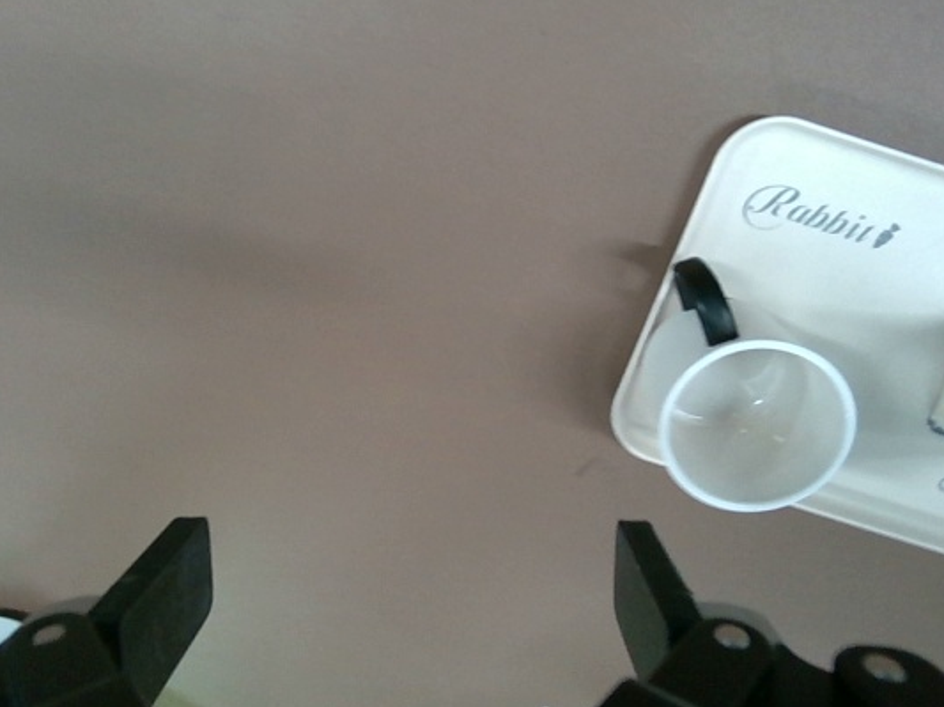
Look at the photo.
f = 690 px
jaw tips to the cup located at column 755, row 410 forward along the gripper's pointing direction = 26.0 centimeters.
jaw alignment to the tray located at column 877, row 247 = Right: 25.2 centimeters; up: 7.1 centimeters.
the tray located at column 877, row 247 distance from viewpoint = 39.1 centimeters.
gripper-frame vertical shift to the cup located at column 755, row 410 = Down: 3.0 centimeters.
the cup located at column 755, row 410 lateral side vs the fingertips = Right.
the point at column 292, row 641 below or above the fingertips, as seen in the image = Below.
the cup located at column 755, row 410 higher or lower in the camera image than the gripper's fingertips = Higher.
